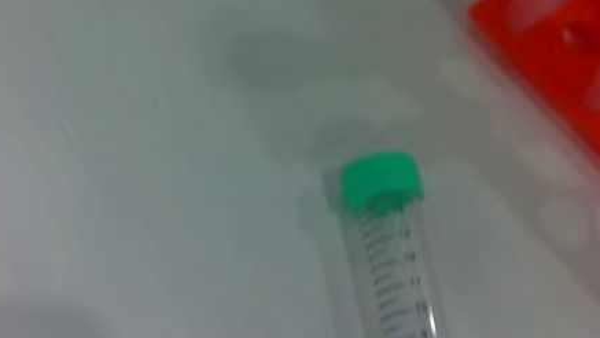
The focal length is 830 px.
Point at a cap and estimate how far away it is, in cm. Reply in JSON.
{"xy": [383, 182], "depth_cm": 21.0}
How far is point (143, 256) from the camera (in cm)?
19.7
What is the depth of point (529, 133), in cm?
25.8
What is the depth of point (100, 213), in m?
0.20
